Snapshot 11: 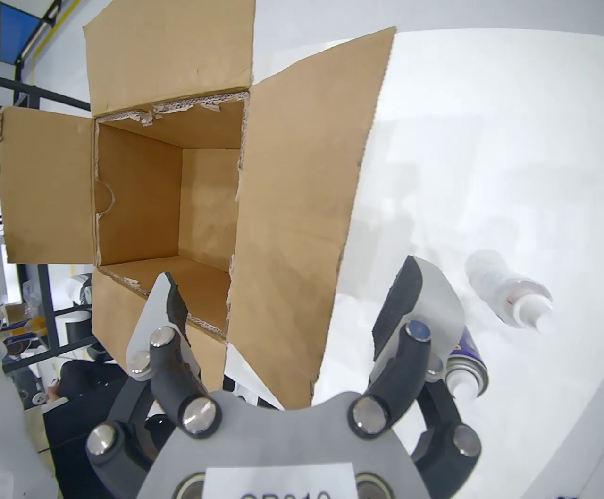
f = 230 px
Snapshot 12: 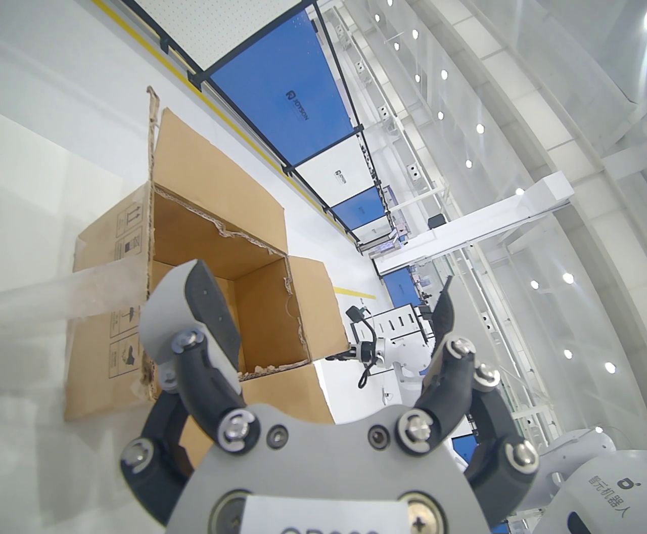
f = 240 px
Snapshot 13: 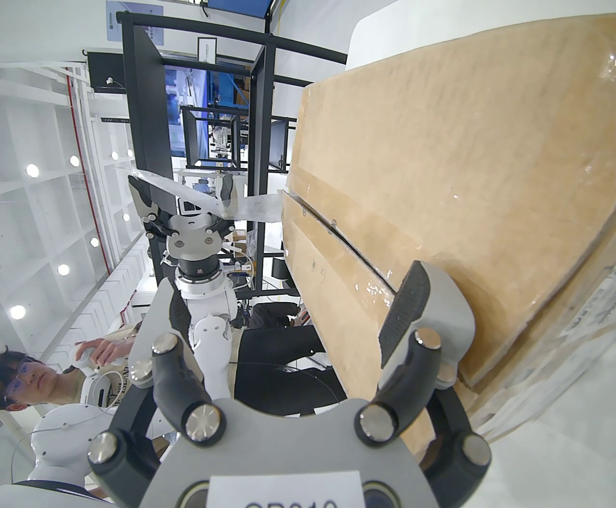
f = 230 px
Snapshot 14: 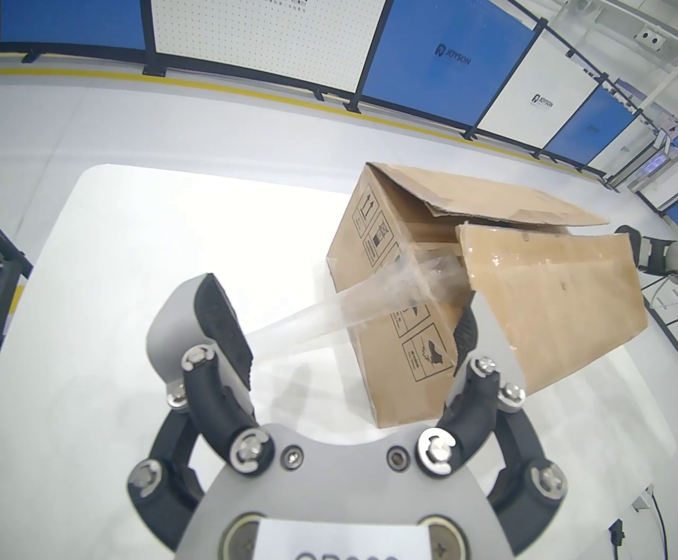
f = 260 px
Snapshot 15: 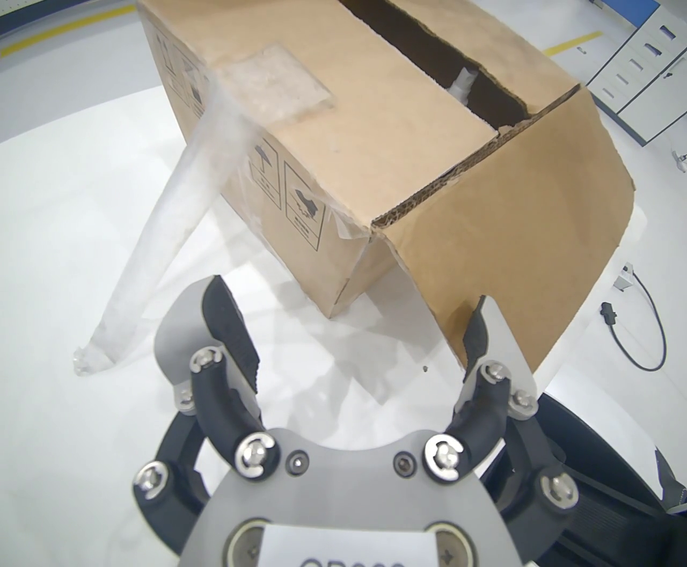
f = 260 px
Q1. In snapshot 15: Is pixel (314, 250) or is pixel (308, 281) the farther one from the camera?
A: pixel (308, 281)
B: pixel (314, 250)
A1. A

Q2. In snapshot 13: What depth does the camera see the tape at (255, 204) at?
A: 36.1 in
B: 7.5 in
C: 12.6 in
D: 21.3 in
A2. C

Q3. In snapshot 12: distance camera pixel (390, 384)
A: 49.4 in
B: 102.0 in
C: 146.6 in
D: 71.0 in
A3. C

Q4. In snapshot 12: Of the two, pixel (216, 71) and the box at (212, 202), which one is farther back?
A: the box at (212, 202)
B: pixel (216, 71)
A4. B

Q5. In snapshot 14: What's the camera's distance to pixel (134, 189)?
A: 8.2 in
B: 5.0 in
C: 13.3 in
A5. C

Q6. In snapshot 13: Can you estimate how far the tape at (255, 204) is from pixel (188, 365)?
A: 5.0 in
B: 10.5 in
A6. B

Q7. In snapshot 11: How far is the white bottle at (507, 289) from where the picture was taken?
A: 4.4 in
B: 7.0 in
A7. B

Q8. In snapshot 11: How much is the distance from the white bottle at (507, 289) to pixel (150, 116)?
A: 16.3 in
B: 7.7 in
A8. A

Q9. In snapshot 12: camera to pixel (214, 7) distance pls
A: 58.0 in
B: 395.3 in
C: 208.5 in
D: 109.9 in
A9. A

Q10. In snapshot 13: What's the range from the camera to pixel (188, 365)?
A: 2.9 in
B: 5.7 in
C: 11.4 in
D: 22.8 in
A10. A

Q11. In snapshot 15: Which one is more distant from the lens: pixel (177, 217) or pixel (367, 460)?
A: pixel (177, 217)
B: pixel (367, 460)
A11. A

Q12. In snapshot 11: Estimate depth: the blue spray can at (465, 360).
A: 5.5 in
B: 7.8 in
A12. B

